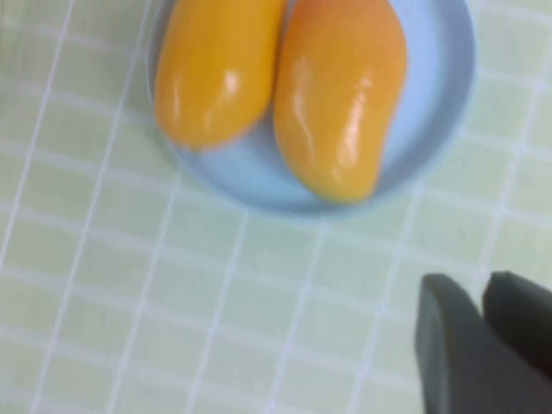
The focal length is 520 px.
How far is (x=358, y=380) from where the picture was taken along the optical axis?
1.051 feet

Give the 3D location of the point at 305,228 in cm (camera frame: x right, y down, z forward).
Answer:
(2.3, 1.0, 32.2)

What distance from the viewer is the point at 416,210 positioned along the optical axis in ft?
1.046

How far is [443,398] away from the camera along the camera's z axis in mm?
70

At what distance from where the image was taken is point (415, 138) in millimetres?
310

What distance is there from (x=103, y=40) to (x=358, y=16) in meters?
0.161

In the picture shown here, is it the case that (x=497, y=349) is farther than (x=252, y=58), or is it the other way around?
(x=252, y=58)

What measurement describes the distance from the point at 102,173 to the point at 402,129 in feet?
0.617

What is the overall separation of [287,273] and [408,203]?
0.086 meters

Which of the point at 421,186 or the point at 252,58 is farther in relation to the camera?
the point at 421,186

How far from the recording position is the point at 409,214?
31.9cm

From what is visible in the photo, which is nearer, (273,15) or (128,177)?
(273,15)

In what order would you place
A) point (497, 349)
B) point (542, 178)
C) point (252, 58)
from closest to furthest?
point (497, 349)
point (252, 58)
point (542, 178)

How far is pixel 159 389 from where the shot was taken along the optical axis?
327mm

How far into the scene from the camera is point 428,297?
0.106 meters

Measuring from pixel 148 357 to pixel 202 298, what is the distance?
0.050m

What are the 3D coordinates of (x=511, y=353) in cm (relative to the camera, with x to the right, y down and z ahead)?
(4.2, 2.4, 9.1)

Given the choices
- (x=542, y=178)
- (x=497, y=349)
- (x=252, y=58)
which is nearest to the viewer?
(x=497, y=349)

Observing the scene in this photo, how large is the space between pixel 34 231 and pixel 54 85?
0.306 ft

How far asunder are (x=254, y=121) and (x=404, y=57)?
0.090 meters

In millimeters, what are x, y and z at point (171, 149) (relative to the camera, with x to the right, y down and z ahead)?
(-62, -40, 329)

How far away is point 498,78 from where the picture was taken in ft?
1.036

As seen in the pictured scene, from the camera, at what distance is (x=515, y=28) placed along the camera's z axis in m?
0.315
